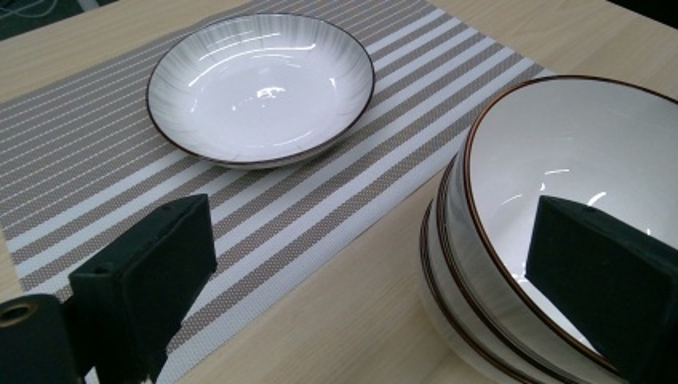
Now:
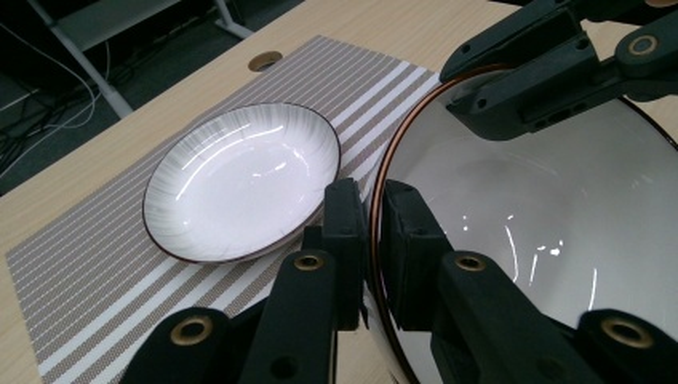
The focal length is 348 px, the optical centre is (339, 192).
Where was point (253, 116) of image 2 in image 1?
[277, 26]
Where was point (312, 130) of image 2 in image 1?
[342, 53]
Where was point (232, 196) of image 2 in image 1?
[247, 104]
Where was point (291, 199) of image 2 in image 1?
[312, 118]
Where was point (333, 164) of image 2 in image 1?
[364, 89]
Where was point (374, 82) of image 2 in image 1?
[407, 22]
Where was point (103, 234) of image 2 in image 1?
[91, 118]
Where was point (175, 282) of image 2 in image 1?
[175, 180]
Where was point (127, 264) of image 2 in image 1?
[120, 154]
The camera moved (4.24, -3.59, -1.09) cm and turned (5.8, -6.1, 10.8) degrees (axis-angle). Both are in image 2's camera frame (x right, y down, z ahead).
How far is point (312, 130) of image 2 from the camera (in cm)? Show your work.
Same point in image 1: (342, 53)
Lens distortion: small
Without the rotation = (342, 53) rotated by (-5.8, 6.1, -10.8) degrees = (356, 90)
Parallax in x = 356 - 312 = 44 px
Pixels from centre = 356 - 339 = 17 px
Depth = (focal length * move right - pixels from centre * move ahead) / parallax = (348 * 4.24 - 17 * (-1.09)) / 44 = (1475.52 - (-18.53)) / 44 = 1494.05 / 44 = 34.0 cm
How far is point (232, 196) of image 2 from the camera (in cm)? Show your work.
Same point in image 1: (247, 104)
Lens distortion: small
Without the rotation = (247, 104) rotated by (-5.8, 6.1, -10.8) degrees = (276, 157)
Parallax in x = 276 - 232 = 44 px
Pixels from centre = 276 - 339 = -63 px
Depth = (focal length * move right - pixels from centre * move ahead) / parallax = (348 * 4.24 - (-63) * (-1.09)) / 44 = (1475.52 - 68.67) / 44 = 1406.85 / 44 = 32.0 cm
